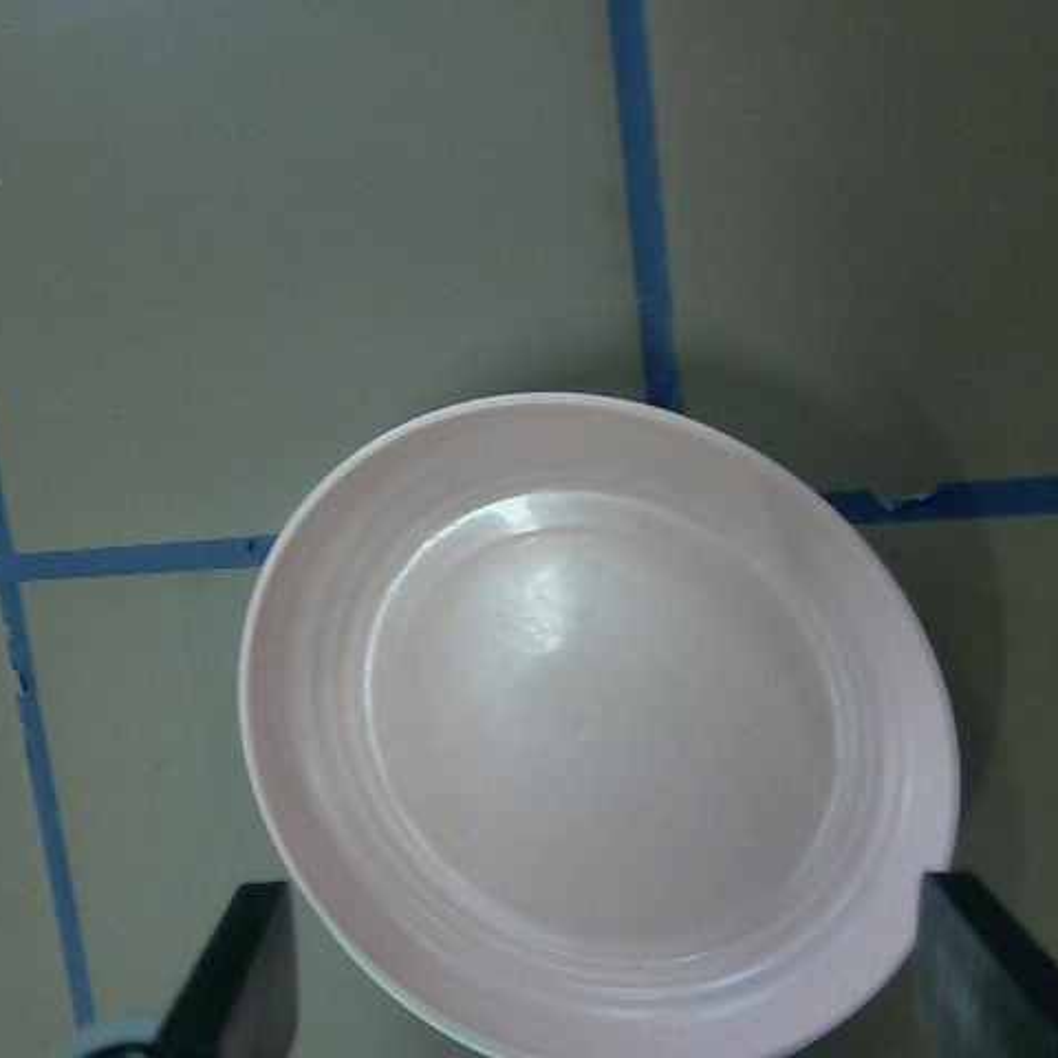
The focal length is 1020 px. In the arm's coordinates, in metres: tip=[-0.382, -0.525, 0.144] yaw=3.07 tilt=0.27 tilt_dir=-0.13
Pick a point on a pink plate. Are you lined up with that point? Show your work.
Pink plate: pixel (594, 706)
Going straight down, the gripper lands at: (699, 681)
Gap right in the image ≈ -0.032 m
Gap up in the image ≈ -0.009 m
Image right, in the arm's axes = (cos(yaw), sin(yaw)) = (cos(3.07), sin(3.07)) = (-0.997, 0.072)
Image up, in the arm's axes = (-sin(yaw), cos(yaw)) = (-0.072, -0.997)
Move = gap right * image right + gap up * image up = -0.032 * (-0.997, 0.072) + (-0.009) * (-0.072, -0.997) = (0.033, 0.007) m
Goal = tip + move = (-0.382, -0.525) + (0.033, 0.007) = (-0.349, -0.518) m
Length of the move = sqrt(0.033^2 + 0.007^2) = 0.034 m
Lined up (within 0.02 m)? 0.034 >= 0.02, so no
